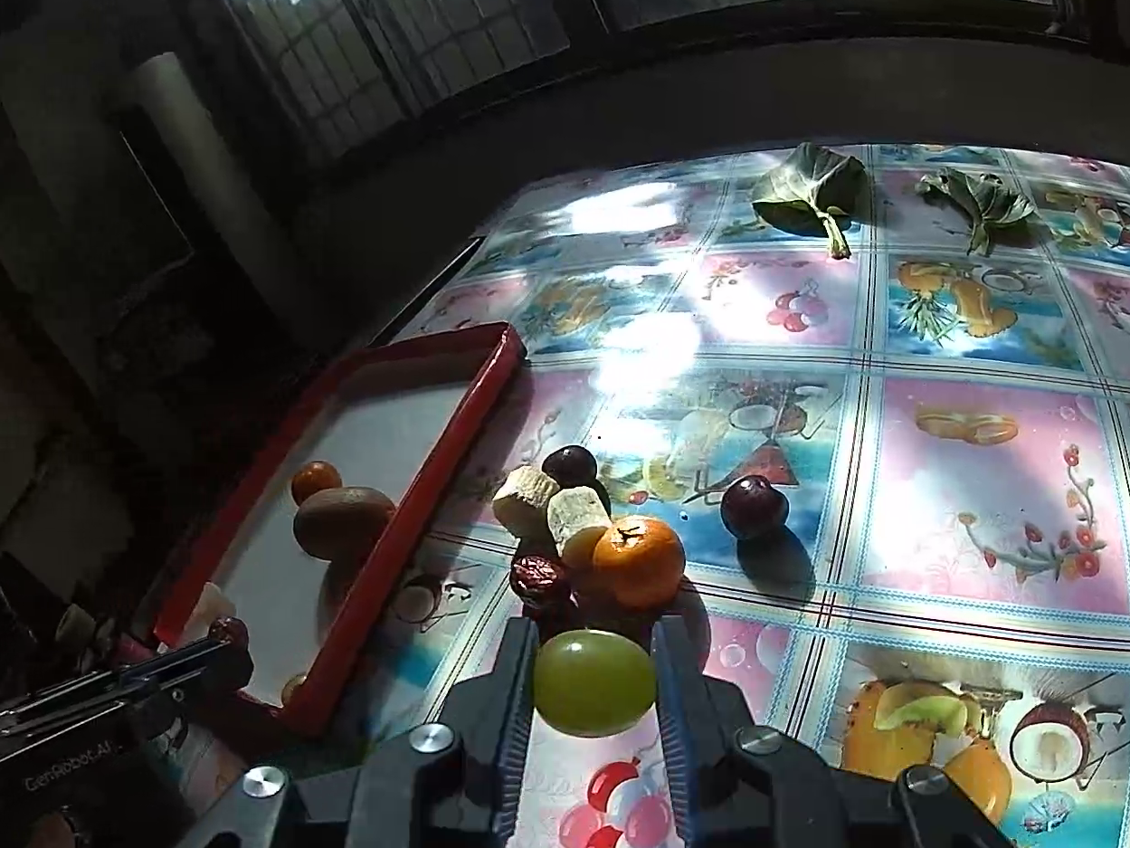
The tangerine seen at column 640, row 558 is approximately 3.6 centimeters in width.
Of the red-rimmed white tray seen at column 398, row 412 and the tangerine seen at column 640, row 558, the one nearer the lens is the tangerine.
